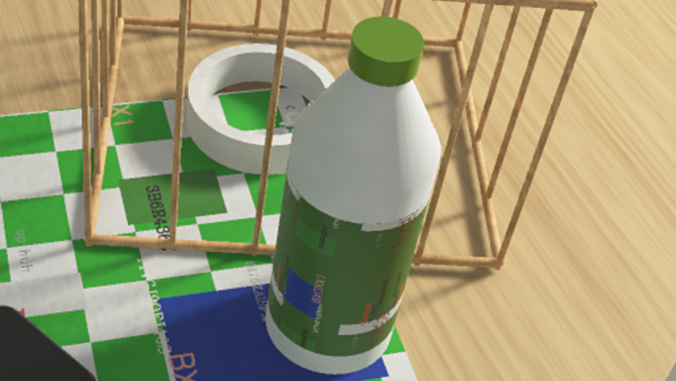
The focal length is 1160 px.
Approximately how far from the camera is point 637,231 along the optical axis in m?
0.695

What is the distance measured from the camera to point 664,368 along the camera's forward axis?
2.053ft

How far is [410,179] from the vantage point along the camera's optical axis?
0.501 m

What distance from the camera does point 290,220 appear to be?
534 mm

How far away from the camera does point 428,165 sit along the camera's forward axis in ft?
1.666

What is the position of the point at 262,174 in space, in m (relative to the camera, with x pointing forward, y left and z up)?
(0.593, 0.038, 0.008)

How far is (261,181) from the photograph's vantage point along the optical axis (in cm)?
59.7

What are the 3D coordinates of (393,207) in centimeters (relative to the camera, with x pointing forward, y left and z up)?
(50.6, -2.4, -0.7)

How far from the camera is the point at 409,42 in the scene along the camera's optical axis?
47.9cm

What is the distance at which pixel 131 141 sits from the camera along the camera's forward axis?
0.687 meters

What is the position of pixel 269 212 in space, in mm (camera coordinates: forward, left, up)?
(662, 39, -13)

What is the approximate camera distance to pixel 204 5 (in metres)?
0.792
